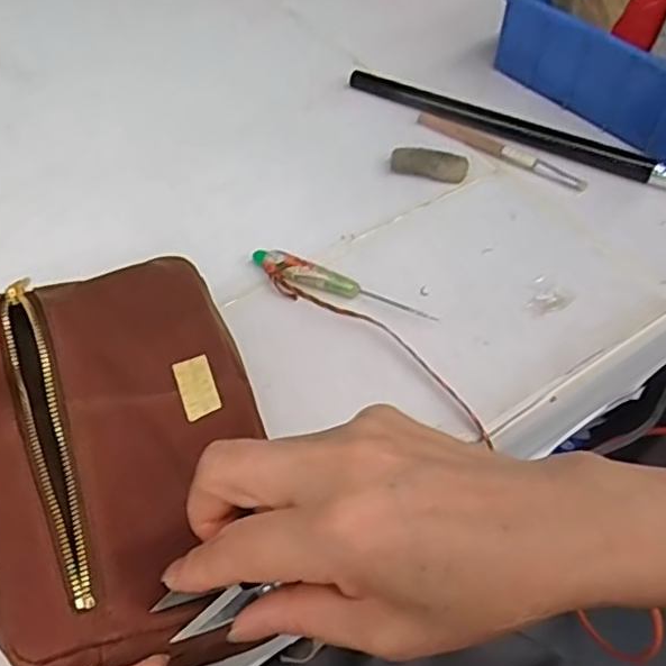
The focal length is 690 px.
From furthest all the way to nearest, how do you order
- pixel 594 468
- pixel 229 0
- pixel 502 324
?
pixel 229 0
pixel 502 324
pixel 594 468

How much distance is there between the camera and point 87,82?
0.55 metres

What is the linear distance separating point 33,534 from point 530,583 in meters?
0.18

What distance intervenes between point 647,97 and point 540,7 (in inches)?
4.26

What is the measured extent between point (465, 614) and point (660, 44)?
49.8cm

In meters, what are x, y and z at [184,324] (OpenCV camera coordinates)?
(-0.067, -0.004, 0.309)

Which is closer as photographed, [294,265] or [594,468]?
[594,468]

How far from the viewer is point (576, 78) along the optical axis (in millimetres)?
536

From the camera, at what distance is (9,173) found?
47.5 cm

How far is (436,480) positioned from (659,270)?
0.31 m

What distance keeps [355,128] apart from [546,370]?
0.792ft

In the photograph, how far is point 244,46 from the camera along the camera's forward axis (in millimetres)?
592

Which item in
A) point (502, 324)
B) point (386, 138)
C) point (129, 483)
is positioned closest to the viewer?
point (129, 483)

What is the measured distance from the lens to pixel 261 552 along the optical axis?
20.2 centimetres

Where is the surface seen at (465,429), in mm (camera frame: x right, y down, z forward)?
(68, 51, 358)

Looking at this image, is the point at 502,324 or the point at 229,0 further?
the point at 229,0

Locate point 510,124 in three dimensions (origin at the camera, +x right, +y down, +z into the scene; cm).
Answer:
(12.9, -15.1, 52.5)

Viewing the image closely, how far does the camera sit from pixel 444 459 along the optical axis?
0.22 metres

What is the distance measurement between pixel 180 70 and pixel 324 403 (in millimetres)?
331

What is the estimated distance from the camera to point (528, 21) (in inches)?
21.61

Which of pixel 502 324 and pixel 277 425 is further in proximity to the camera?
pixel 502 324

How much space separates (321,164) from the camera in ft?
1.65

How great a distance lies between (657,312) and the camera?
425 mm
